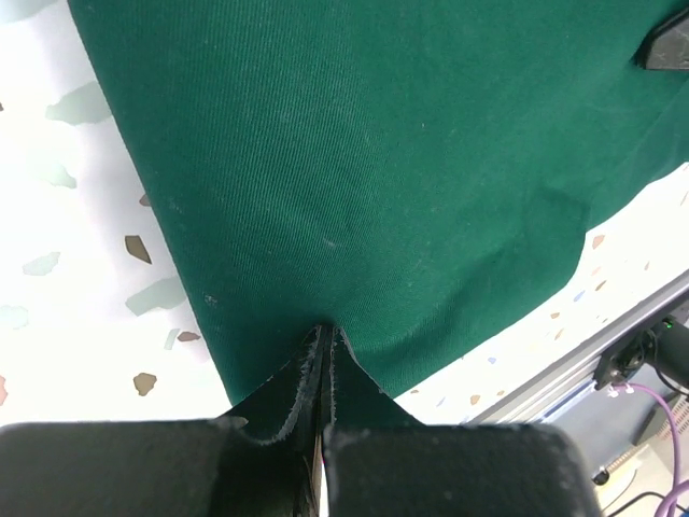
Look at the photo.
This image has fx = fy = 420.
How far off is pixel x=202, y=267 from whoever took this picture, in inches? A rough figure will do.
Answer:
5 in.
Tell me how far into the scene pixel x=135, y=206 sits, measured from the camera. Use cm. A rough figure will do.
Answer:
About 13 cm from the camera.
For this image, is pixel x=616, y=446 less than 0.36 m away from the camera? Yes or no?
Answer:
No.
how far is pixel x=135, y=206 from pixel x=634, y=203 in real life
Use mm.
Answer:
Roughly 346 mm in a straight line.
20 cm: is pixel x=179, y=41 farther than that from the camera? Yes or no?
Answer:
No.
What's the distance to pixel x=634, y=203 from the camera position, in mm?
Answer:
322 mm from the camera.
